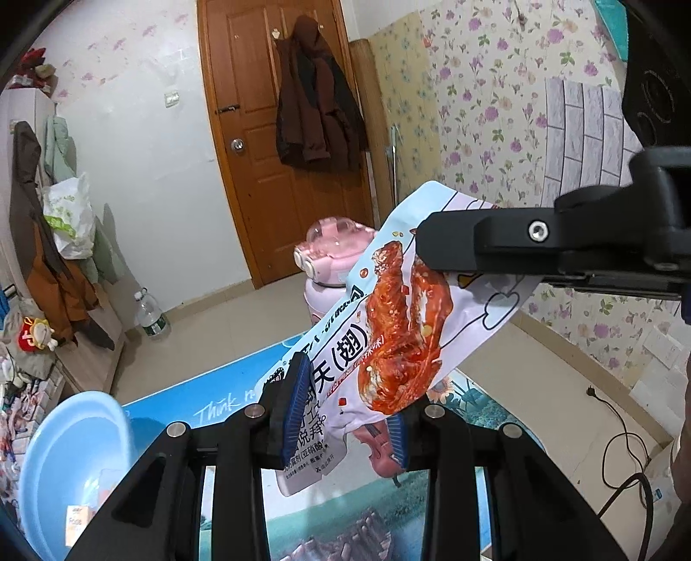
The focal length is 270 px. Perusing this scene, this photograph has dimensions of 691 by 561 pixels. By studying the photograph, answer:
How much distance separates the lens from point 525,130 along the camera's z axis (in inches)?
26.09

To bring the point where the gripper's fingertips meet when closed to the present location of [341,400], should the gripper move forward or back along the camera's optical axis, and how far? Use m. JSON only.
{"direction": "back", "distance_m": 0.031}

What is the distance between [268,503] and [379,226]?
1.738 m

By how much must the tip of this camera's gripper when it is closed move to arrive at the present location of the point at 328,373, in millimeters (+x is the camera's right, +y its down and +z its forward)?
(-7, -1, -23)

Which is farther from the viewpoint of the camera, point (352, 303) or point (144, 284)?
point (144, 284)

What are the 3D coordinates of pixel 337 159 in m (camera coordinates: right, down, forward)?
(-0.040, -0.725, 1.319)

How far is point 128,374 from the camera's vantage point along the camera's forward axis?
1077 mm

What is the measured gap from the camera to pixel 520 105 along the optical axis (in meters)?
0.625

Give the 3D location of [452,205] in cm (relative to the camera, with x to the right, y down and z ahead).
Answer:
(3.9, -3.2, 8.7)

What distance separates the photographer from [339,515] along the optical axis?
16.5cm

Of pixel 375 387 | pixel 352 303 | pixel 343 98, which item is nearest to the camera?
pixel 375 387

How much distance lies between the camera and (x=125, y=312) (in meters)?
1.268

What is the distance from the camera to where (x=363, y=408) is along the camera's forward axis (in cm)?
9.1

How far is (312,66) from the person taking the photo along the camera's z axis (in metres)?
1.045

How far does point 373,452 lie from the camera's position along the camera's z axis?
0.217 m

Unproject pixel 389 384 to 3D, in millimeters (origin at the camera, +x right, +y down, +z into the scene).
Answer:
(15, 30, 83)

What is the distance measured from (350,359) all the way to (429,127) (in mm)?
1372

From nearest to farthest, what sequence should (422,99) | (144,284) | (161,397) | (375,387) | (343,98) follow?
(375,387), (161,397), (422,99), (343,98), (144,284)

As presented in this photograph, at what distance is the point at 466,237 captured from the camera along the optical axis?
2.60 inches

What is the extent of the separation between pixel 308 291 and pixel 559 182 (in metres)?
0.935

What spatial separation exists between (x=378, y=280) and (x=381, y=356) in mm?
28

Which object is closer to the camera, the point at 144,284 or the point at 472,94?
the point at 472,94

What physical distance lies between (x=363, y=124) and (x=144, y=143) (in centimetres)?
127.2

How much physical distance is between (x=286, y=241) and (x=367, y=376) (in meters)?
1.586

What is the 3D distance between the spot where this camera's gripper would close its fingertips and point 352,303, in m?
0.038

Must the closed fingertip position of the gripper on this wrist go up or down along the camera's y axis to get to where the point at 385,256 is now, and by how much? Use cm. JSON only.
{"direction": "up", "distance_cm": 4.9}

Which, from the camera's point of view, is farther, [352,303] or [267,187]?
[267,187]
